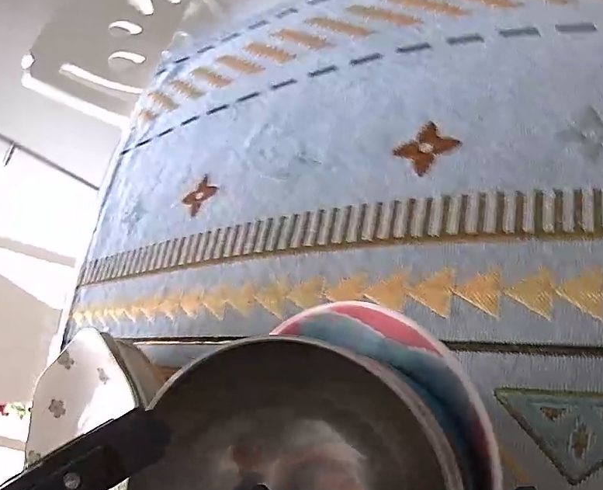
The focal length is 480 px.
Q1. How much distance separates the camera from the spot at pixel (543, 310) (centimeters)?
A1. 20.8 cm

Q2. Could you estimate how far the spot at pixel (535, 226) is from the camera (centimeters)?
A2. 22.9 cm

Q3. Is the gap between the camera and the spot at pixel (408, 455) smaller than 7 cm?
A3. no

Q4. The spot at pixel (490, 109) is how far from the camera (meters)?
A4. 0.279 m

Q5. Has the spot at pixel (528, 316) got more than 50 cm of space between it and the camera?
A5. no

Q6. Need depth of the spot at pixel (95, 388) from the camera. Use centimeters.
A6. 34.8 cm

